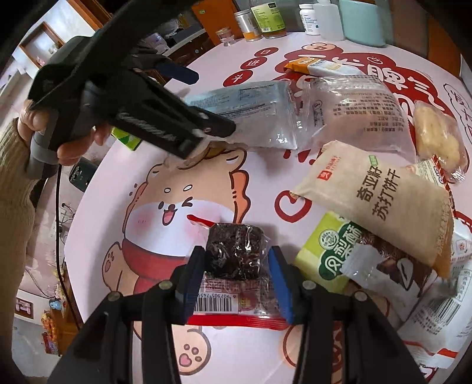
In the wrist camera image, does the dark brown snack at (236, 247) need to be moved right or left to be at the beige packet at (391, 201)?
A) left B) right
B) right
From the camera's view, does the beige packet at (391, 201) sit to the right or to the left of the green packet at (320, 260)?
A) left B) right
B) right
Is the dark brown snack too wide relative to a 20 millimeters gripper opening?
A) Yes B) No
A) Yes
